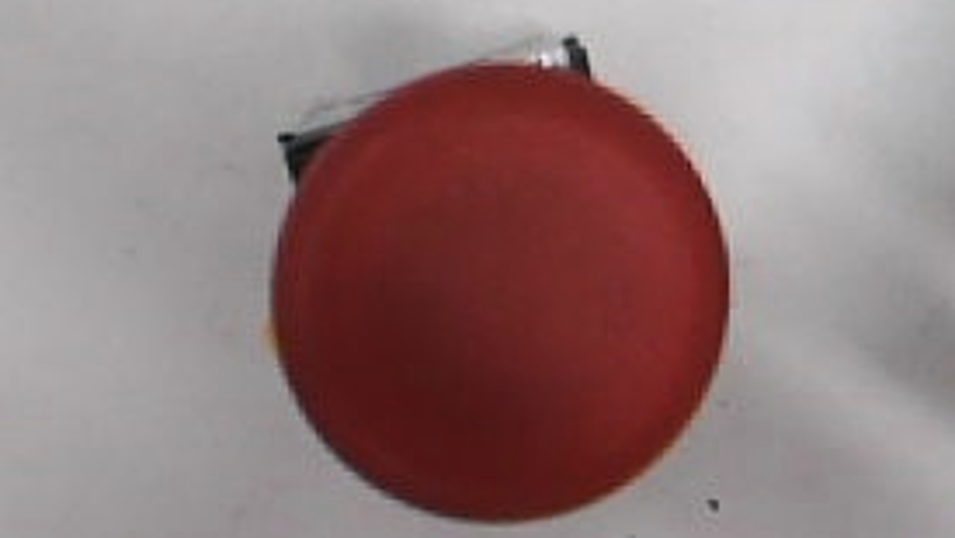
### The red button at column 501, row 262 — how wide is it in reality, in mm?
About 38 millimeters

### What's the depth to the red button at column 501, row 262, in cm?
About 14.0 centimeters

